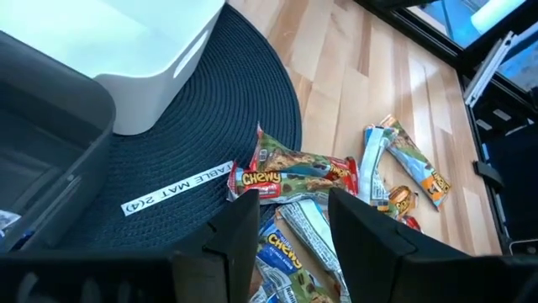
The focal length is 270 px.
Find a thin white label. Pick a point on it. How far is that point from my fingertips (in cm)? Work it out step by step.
Where the fingertips would meet: pixel (296, 201), depth ≈ 11.0 cm
Thin white label: pixel (148, 200), depth ≈ 20.5 cm
Ahead = object depth − fingertip depth = 20.5 − 11.0 = 9.5 cm
Right of the fingertips ≈ -10.3 cm
Down from the fingertips ≈ 1.6 cm
Straight-line distance = √(ahead² + right² + down²) = √(9.5² + (-10.3)² + 1.6²) = 14.1 cm
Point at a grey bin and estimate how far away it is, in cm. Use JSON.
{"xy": [56, 105], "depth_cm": 18.5}
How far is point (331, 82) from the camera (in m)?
0.379
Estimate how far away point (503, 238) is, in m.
0.371
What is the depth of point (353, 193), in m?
0.266
